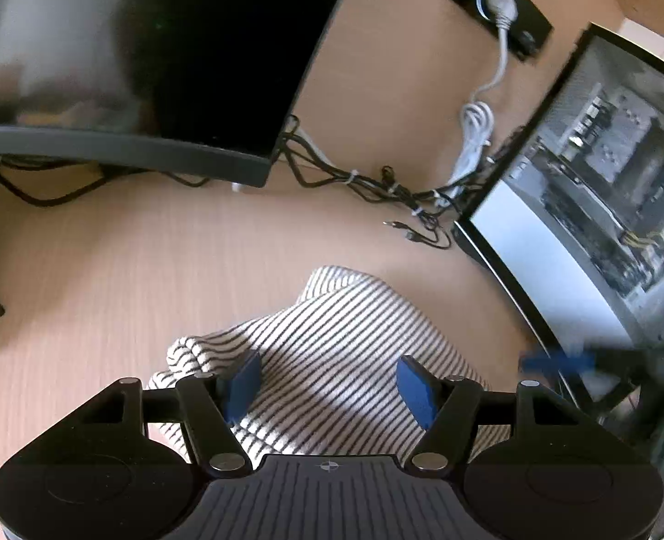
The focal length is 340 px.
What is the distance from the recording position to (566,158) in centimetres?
39.1

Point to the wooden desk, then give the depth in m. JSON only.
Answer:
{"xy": [120, 269], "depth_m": 0.216}

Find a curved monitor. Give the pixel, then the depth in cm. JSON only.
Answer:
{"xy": [142, 66], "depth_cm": 12.7}

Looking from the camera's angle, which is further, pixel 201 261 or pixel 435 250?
pixel 435 250

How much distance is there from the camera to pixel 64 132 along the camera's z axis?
12.4 centimetres

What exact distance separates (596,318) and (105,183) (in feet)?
1.857

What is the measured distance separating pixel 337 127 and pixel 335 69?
7.9 cm

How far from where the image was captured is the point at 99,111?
129mm

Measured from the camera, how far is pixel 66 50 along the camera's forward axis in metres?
0.101

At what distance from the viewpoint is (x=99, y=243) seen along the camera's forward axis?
22.0cm

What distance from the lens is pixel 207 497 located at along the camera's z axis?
1.93 inches

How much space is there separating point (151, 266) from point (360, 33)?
0.329 meters

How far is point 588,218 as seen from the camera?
1.209 ft

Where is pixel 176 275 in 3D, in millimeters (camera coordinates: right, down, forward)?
(-113, 4, 239)

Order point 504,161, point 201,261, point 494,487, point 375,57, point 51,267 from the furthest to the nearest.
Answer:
point 504,161
point 375,57
point 201,261
point 51,267
point 494,487

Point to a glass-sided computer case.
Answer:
[602, 182]

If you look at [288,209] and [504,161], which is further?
[504,161]

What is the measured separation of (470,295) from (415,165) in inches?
8.55

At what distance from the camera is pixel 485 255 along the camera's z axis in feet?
1.613

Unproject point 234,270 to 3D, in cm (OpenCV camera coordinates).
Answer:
(-7.7, 0.0, 27.1)
